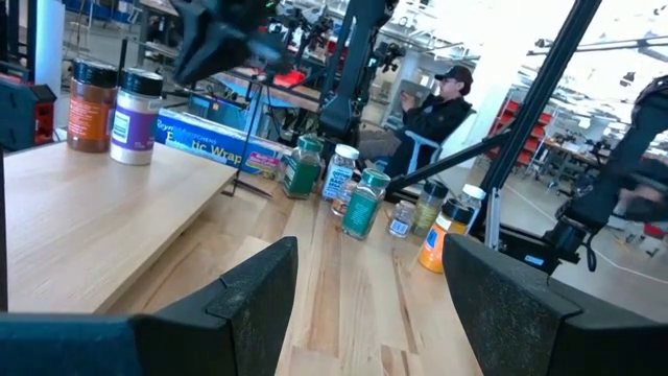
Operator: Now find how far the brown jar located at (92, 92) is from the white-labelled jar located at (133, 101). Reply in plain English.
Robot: Around 4.6 centimetres, point to point.
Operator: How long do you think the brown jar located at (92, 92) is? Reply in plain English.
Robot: My estimate is 10.8 centimetres.
